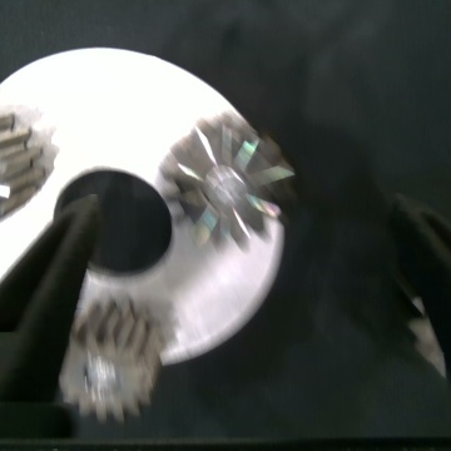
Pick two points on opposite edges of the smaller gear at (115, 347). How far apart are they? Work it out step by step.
True span ≈ 5.0 cm
Edge pixels: (98, 417), (127, 300)
Apparent span = √((127 - 98)² + (417 - 300)²) = 121 px
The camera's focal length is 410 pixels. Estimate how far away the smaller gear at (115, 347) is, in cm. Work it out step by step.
Depth = focal length · true span / apparent span = 410 · 5.0 / 121 = 16.9 cm
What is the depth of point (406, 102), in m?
0.151
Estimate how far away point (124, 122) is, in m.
0.154
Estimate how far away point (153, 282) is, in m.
0.179
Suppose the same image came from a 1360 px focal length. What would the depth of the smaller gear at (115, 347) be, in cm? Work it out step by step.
Depth = focal length · true span / apparent span = 1360 · 5.0 / 121 = 56.2 cm
